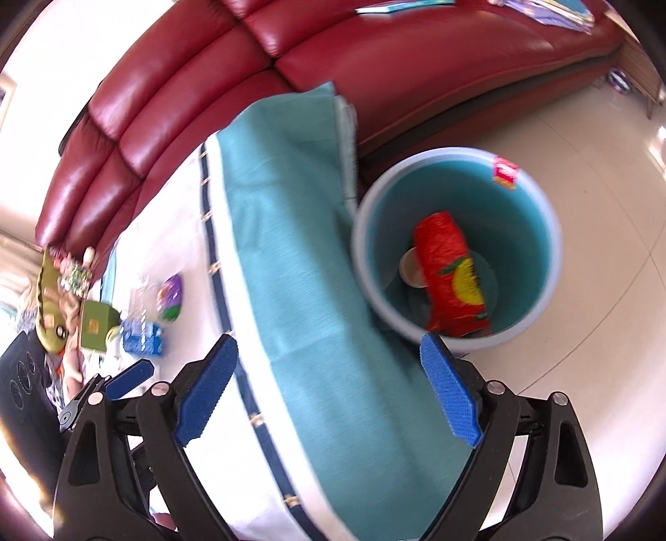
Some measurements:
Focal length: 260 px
Please tell me the depth of the spot at pixel (433,241) as seen from the camera. (Unit: mm) Roughly is fine.
Answer: 363 mm
how far apart the spot at pixel (153,227) and the spot at pixel (309,150)
(Unit: mm) Roughly is fine.
Answer: 341 mm
What's the camera's distance to the spot at pixel (438,256)? (Unit: mm) Roughly is fine.
Answer: 359 mm
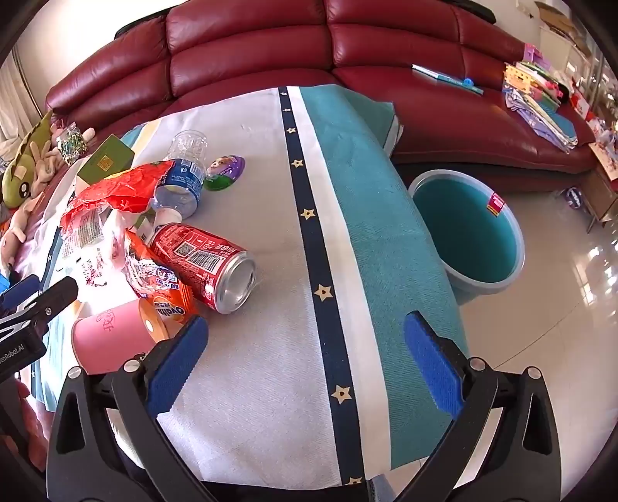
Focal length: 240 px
Please tell me the depth of the spot at pixel (218,186) as seen from the camera. (Unit: mm) Roughly is fine.
Answer: 287 mm
how far apart the spot at pixel (218,186) and the spot at pixel (501,204)
(Unit: mm) Roughly is fine.
Answer: 471 mm
What's the camera's distance to the spot at pixel (320,336)? (Unit: mm) Roughly is fine.
Answer: 189 mm
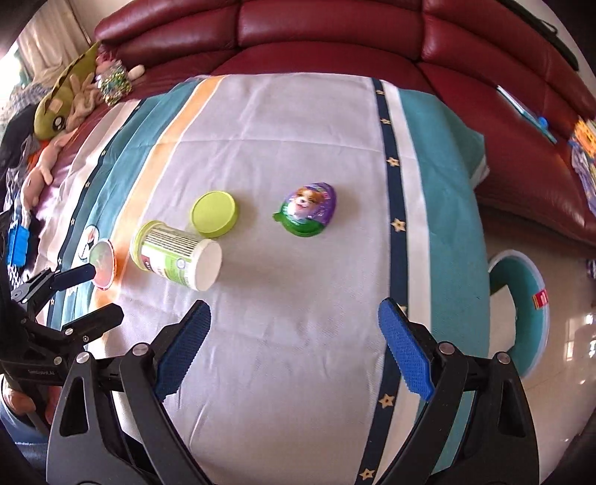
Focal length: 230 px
Please tell me the depth of the spot at pixel (294,112) as seen from the camera. (Unit: mm) Roughly is fine.
Answer: 311 mm
how far apart the spot at pixel (403,166) and the spot at pixel (392,327)
(Unit: mm) Roughly is fine.
Answer: 230 mm
What's the camera's distance to the spot at pixel (303,250)? (Unit: mm) Roughly is fine.
Answer: 225 mm
